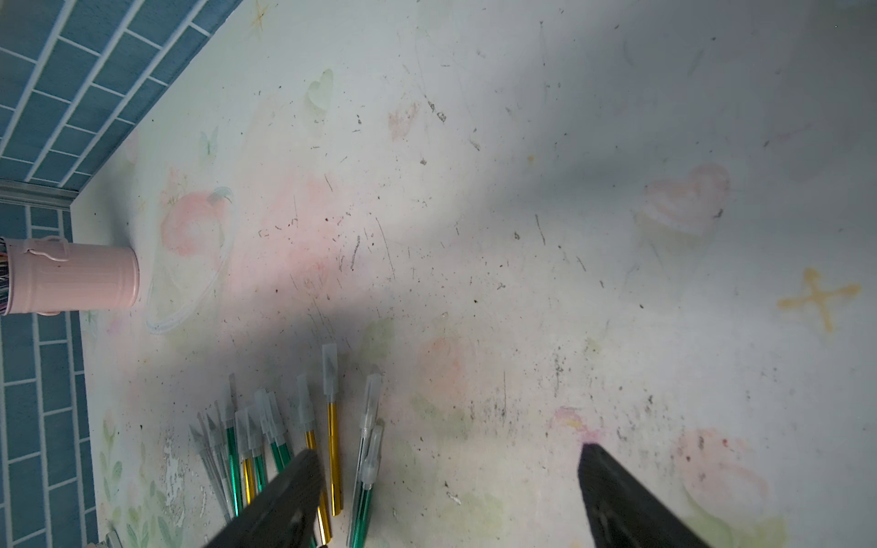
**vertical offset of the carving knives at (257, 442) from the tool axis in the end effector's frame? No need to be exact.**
down 0.20 m

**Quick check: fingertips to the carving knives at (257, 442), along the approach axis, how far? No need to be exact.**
~0.16 m

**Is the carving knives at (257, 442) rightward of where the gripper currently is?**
no

